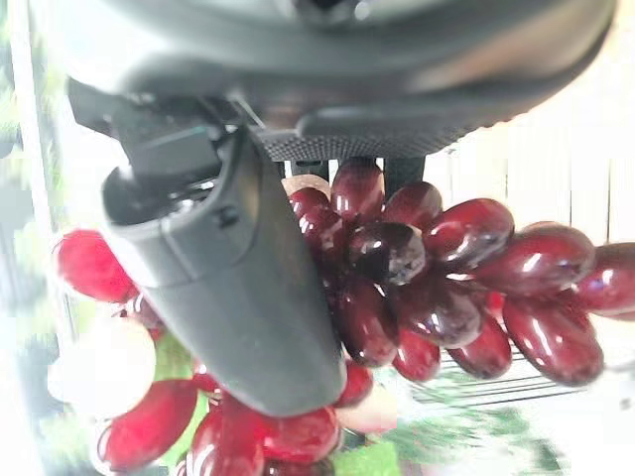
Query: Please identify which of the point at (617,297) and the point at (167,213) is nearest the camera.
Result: point at (167,213)
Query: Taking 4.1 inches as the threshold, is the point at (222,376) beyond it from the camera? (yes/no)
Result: No
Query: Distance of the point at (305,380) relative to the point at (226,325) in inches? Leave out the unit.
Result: 1.2
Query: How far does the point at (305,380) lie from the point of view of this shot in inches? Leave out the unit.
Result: 3.1
